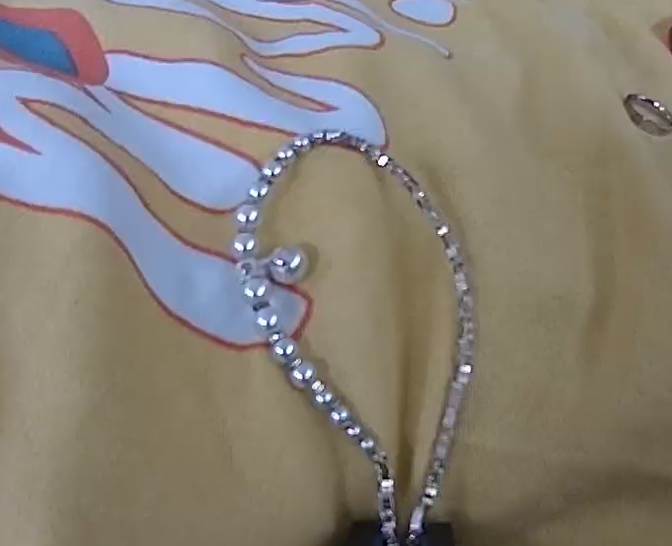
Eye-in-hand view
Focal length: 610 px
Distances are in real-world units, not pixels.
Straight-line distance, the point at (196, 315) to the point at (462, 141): 84 mm.
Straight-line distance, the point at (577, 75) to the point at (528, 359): 127 mm.
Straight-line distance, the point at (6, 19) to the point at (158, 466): 168 mm.
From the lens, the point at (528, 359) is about 117 mm away.
